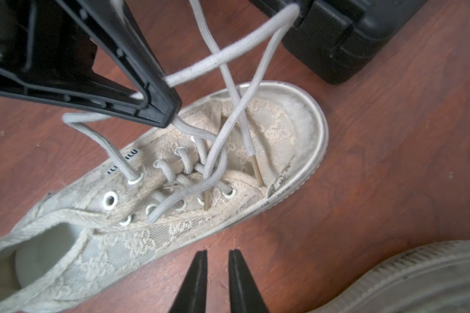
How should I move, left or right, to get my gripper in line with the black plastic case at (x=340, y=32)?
right
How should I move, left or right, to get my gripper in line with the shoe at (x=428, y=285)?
right
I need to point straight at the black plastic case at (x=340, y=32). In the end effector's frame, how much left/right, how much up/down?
8.1 cm to the right and 10.4 cm up
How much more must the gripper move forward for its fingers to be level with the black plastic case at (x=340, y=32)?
~8.3 cm
